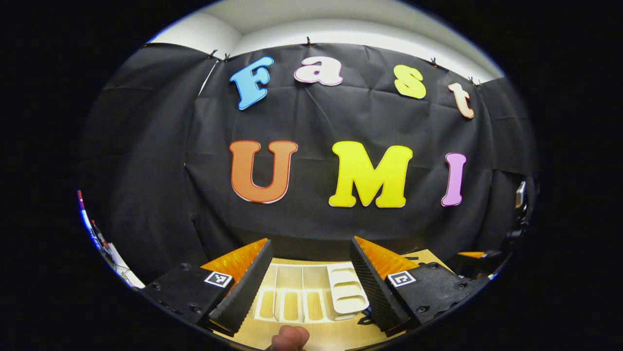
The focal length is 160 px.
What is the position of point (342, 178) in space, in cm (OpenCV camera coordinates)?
(11.3, 0.5, 55.2)

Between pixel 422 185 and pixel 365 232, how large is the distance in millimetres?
326

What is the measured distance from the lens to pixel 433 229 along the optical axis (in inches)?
21.13

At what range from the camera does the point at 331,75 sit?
50.7 centimetres

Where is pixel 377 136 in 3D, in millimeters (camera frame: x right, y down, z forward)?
(250, -177, 526)

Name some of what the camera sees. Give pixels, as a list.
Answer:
- plain white ceiling (331, 8)

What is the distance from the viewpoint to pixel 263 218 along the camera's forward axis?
1.948 ft

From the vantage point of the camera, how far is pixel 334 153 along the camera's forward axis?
550mm

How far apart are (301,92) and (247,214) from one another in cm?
60.9

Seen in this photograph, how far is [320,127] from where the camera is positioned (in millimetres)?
543

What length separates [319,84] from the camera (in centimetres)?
51.8

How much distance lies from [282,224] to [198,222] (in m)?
0.439

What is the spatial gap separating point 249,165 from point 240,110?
0.916 ft

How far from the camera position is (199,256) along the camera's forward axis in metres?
0.562

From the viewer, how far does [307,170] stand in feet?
1.848
